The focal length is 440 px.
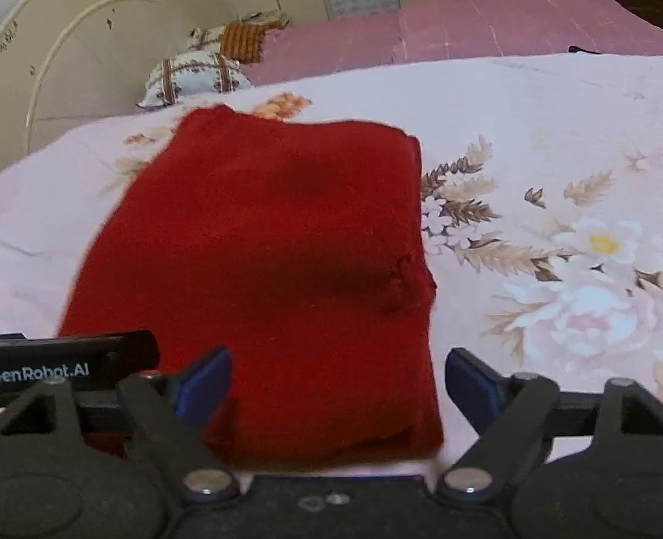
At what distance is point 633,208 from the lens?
0.245 metres

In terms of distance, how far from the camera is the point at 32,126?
102.3cm

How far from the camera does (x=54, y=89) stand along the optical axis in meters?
1.092

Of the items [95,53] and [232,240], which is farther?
[95,53]

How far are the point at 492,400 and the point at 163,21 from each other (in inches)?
79.21

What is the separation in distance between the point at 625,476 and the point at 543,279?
0.635 ft

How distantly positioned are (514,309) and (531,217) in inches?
3.13

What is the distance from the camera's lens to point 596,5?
127.5 cm

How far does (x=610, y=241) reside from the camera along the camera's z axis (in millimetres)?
232

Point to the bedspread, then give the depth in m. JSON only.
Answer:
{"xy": [618, 202], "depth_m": 0.253}

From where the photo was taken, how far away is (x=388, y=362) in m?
0.184

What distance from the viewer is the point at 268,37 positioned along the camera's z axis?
1904 mm

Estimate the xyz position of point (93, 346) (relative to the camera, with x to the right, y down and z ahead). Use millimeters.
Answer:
(-101, 34, 166)

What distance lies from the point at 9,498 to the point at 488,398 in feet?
0.329

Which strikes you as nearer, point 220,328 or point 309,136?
point 220,328

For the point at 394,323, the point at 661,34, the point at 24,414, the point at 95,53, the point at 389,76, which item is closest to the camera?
the point at 24,414

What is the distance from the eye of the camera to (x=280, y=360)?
192 millimetres

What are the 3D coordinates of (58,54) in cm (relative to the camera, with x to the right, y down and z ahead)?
(-87.9, -67.0, 108.5)
